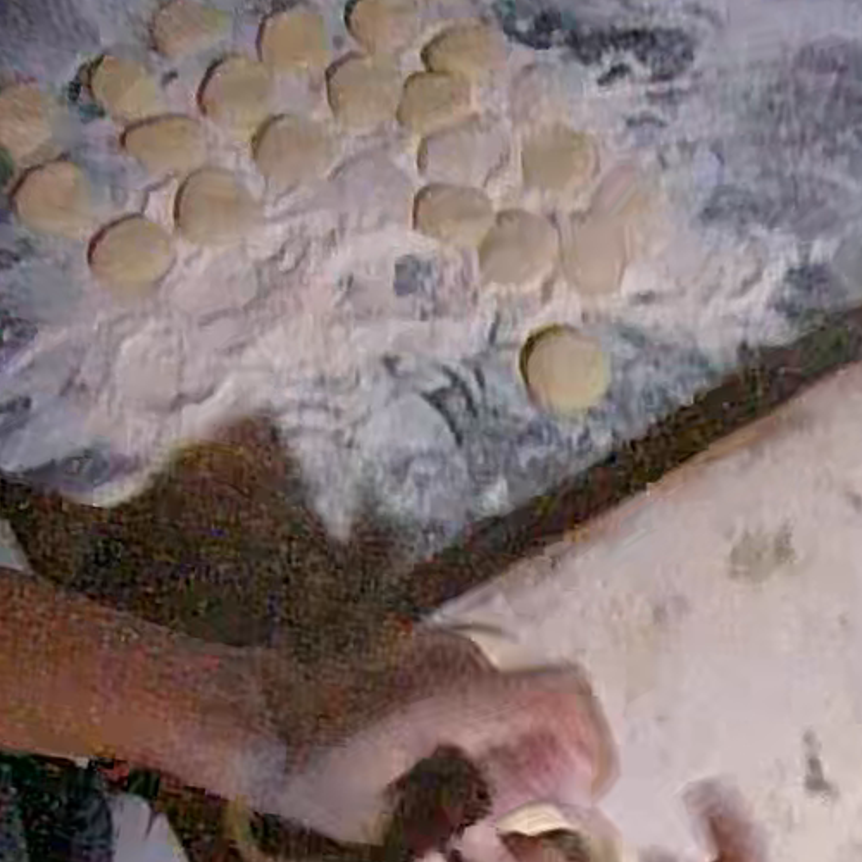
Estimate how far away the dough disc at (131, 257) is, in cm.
62.3
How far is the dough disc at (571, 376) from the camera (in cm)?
59.2
